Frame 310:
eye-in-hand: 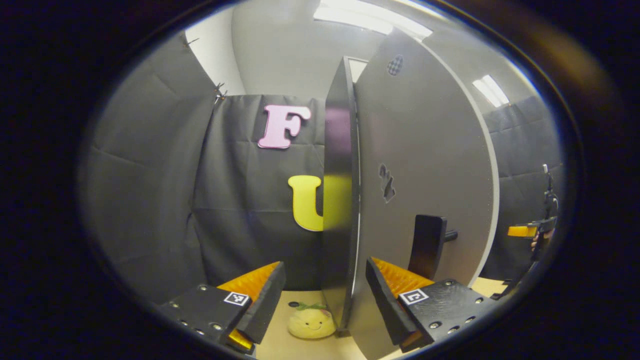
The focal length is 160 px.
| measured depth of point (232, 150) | 79.6 cm |
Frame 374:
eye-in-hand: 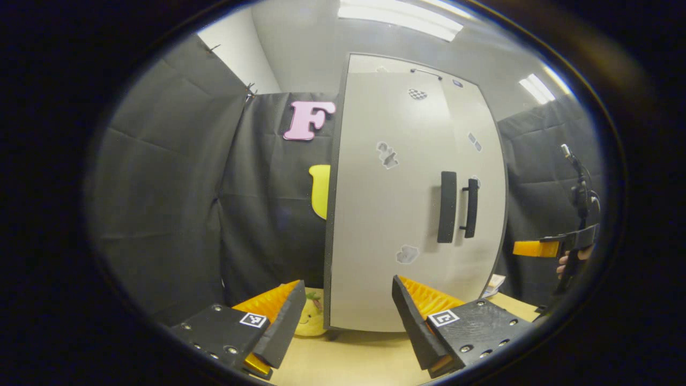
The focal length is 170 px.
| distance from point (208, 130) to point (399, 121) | 93.9 cm |
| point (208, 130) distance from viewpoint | 65.2 cm |
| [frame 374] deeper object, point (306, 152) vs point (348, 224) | Point (306, 152) |
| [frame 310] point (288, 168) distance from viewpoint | 85.2 cm |
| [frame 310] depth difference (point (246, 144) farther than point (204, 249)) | 22.1 cm |
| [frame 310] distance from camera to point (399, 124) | 21.9 cm |
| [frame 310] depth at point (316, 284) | 76.3 cm |
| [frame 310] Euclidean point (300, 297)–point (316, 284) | 13.8 cm |
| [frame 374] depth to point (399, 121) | 34.4 cm |
